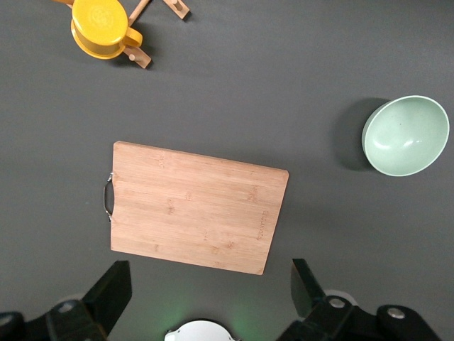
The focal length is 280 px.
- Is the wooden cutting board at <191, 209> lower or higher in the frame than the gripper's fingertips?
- higher
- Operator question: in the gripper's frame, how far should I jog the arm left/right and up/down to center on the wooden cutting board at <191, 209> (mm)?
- 65 mm left, 43 mm down
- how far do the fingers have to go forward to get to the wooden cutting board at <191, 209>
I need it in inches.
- about 15.0 in
